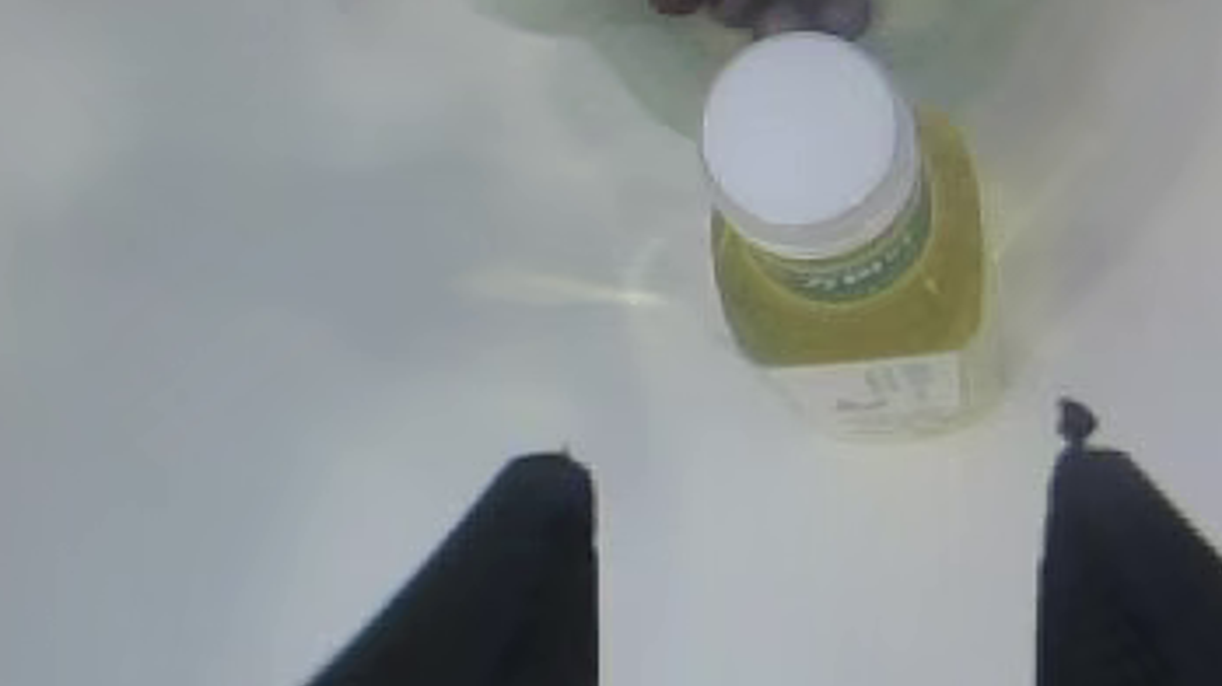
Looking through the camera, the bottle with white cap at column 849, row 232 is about 321 mm away.
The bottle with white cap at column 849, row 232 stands 206 mm high.
